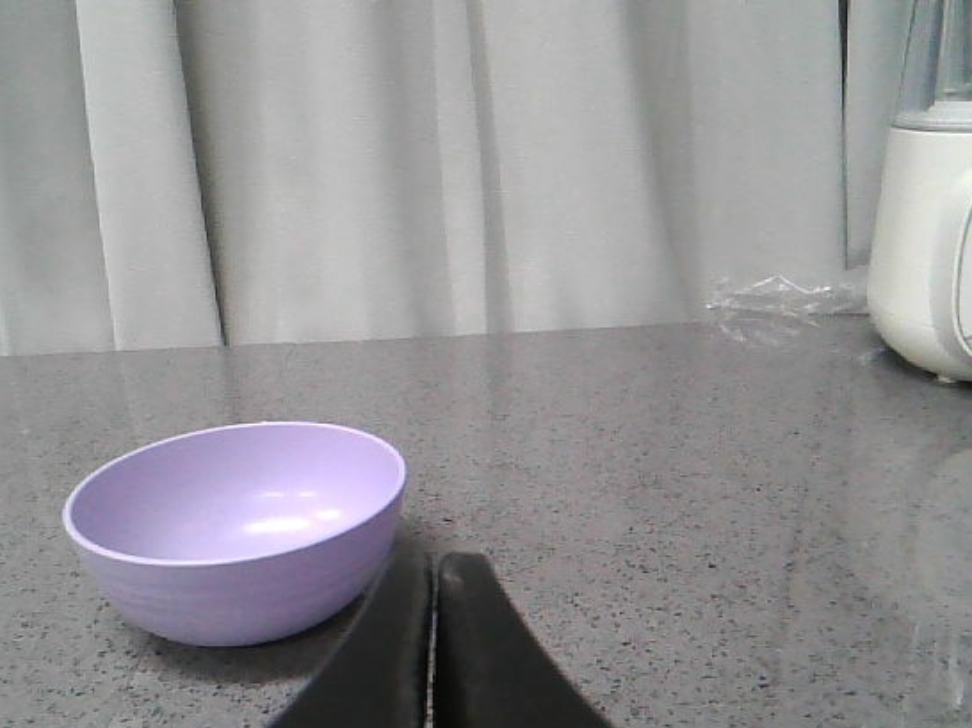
Prompt: Report fingertip-to-lavender bowl at column 234, row 534 range.
[1] 0.157 m
[2] 0.298 m
Response: [2]

